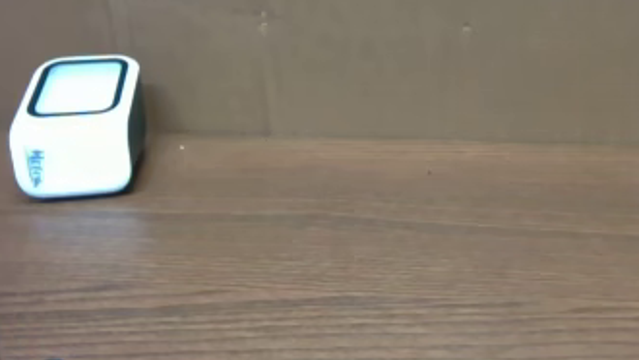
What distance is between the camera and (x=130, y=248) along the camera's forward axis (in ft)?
1.572

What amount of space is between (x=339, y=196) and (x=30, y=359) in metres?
0.249

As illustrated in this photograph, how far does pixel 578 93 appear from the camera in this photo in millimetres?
578

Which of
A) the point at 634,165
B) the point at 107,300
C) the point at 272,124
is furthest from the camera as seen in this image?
the point at 272,124

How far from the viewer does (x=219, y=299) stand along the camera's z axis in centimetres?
41.8

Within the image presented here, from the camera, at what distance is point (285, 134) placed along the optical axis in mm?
656

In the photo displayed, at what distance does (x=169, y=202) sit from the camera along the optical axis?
54.0 centimetres

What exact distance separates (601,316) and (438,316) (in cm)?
10.1

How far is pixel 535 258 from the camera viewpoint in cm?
43.0

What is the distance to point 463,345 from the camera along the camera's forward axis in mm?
360

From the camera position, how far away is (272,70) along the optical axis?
63.1cm

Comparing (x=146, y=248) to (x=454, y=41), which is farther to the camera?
(x=454, y=41)

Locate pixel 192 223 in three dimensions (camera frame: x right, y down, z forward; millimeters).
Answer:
(-96, 33, 508)

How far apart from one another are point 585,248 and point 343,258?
0.577 ft

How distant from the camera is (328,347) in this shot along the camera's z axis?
370 mm

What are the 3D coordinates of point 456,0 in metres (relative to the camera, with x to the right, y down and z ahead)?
(0.126, -0.165, 0.563)

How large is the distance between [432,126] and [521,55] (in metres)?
0.112

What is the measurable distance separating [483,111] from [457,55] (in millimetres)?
62

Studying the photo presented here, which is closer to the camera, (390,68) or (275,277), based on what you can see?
(275,277)

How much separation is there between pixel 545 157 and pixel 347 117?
0.199 m

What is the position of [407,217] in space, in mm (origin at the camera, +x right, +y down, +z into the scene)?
(70, 30, 491)

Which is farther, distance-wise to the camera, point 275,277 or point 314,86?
point 314,86

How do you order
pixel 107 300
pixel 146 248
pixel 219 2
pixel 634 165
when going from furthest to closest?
pixel 219 2, pixel 634 165, pixel 146 248, pixel 107 300
